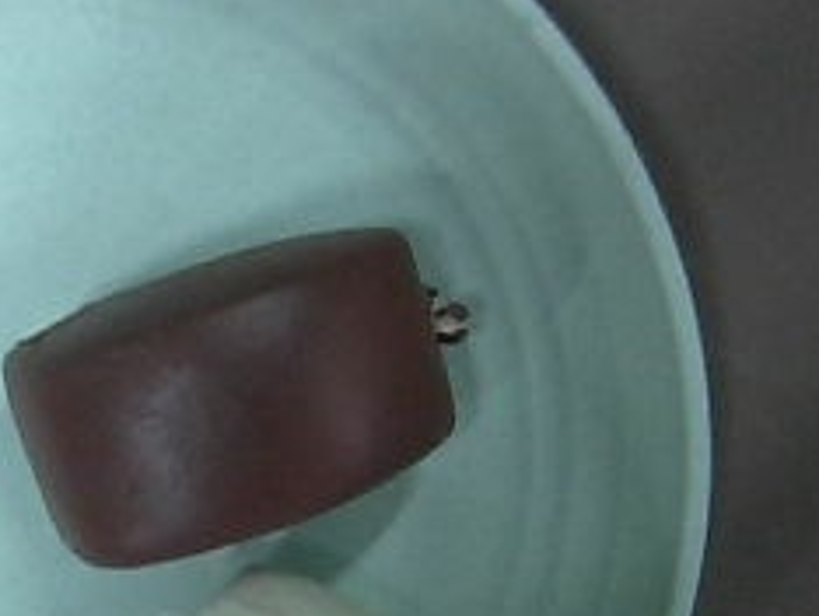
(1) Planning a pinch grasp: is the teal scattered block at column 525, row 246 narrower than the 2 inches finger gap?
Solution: teal scattered block not found
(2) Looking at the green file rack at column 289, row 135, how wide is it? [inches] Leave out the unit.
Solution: not visible
